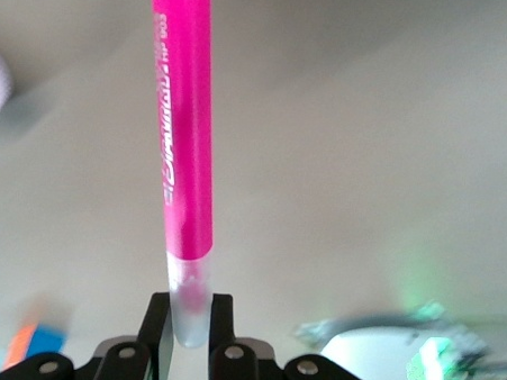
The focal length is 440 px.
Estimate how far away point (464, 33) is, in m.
0.232
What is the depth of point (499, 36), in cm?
23.2
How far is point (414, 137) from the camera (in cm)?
29.3
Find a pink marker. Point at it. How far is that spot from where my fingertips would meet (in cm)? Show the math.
Where the fingertips would meet: pixel (190, 319), depth ≈ 16.4 cm
Pink marker: pixel (180, 116), depth ≈ 10.6 cm
Ahead = object depth - fingertip depth = 10.6 - 16.4 = -5.8 cm
Right of the fingertips ≈ 0.1 cm
Down from the fingertips ≈ -7.1 cm
Distance = sqrt(ahead^2 + right^2 + down^2) = sqrt((-5.8)^2 + 0.1^2 + (-7.1)^2) = 9.2 cm
